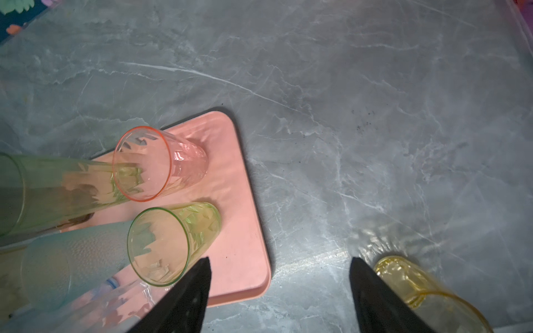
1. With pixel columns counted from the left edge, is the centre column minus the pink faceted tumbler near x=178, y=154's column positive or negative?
Positive.
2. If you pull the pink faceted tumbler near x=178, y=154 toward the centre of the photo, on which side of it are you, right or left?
Right.
